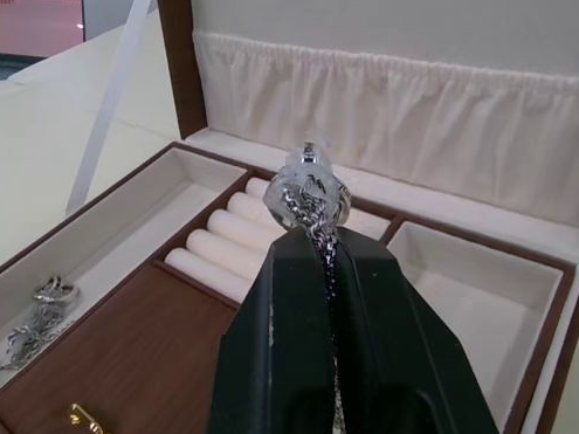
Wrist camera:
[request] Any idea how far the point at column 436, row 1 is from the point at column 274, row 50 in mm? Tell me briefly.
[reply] About 84 mm apart.
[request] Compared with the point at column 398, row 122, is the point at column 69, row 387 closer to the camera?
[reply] Yes.
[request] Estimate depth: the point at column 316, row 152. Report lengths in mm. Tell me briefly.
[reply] Depth: 114 mm.
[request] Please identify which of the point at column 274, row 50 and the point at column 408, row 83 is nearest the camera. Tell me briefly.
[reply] The closer one is the point at column 408, row 83.
